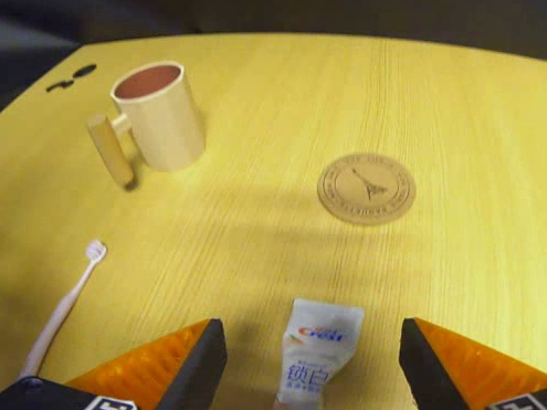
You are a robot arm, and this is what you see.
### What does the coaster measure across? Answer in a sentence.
Side to side, the width of the coaster is about 8.7 cm.

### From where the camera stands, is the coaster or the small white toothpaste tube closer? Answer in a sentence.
Weighing the coaster against the small white toothpaste tube for camera distance, the nearer is the small white toothpaste tube.

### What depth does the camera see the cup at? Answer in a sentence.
The camera sees the cup at a depth of 30.0 cm.

